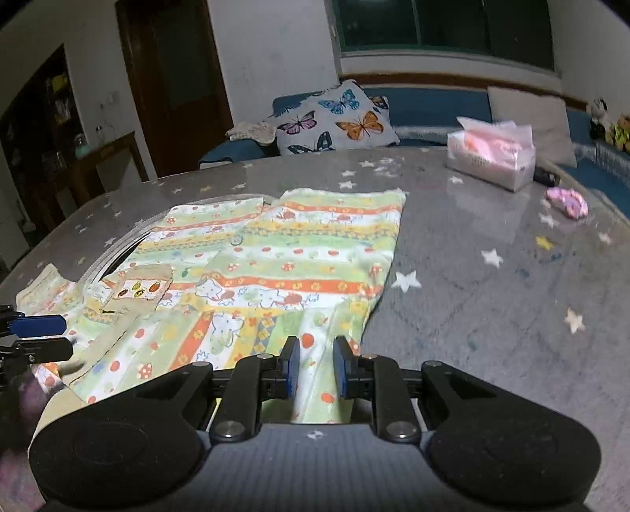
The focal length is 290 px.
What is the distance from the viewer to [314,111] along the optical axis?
1.403 meters

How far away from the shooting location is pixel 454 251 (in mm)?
239

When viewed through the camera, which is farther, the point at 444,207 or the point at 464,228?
the point at 444,207

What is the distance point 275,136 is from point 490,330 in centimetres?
153.4

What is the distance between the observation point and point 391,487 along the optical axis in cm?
3.8

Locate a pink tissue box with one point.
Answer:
[492, 158]

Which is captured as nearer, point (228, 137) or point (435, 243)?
point (435, 243)

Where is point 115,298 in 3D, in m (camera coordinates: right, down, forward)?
(-0.213, 0.029, 0.259)

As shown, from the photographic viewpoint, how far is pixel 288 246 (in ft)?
0.918

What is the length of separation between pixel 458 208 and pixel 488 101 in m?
1.678

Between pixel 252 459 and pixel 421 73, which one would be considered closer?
pixel 252 459

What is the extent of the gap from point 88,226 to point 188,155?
2.046m

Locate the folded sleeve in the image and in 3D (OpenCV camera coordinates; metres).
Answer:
(236, 327), at (-0.053, 0.038, 0.190)

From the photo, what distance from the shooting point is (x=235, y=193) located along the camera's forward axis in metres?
0.423

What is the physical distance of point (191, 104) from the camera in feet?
6.360

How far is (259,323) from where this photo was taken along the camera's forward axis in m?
0.191

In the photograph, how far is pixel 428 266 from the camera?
229 millimetres

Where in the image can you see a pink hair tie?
(567, 201)

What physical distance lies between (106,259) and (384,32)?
259.9 cm

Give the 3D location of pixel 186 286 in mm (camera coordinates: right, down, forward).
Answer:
(-123, 14, 260)
